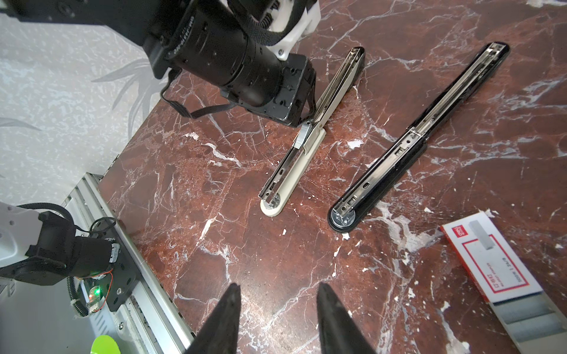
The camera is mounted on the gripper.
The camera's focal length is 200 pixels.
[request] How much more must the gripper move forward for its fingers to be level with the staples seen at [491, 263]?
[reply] 2.7 in in the pointing direction.
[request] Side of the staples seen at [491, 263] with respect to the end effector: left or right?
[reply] Right, judging by the image.
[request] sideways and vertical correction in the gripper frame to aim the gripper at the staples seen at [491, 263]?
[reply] It's 8.0 in to the right and 2.4 in down.
